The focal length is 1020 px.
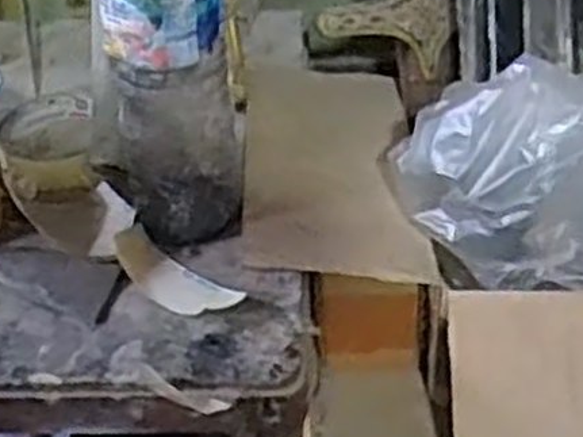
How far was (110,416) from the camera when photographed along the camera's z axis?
55.1 centimetres

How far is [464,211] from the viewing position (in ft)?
1.895

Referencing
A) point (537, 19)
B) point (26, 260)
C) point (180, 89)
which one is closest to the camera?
point (180, 89)

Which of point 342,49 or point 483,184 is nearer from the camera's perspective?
point 483,184

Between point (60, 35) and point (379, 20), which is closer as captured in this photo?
point (379, 20)

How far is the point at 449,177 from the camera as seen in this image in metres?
0.580

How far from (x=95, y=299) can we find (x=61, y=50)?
12.04 inches

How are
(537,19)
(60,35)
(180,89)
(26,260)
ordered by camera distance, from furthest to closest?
(60,35)
(537,19)
(26,260)
(180,89)

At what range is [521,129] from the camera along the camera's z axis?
1.821 ft

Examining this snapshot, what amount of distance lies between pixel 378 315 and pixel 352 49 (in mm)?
258

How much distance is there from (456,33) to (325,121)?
10.8cm

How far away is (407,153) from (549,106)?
91 mm

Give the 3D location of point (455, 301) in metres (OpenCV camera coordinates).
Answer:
(0.092, 0.046, 0.591)

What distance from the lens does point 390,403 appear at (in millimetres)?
666

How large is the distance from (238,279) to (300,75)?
22.9 centimetres

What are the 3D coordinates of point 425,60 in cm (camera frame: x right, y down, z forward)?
(9.2, -11.0, 71.4)

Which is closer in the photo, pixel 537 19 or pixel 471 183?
pixel 471 183

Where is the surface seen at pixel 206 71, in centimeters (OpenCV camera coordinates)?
(-4.6, -8.0, 55.1)

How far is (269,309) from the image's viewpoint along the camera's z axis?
561mm

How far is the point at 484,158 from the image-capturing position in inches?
22.31

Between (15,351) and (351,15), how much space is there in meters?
0.325

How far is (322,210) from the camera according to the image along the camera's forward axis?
635 mm

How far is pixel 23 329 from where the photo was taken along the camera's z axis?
0.563 metres
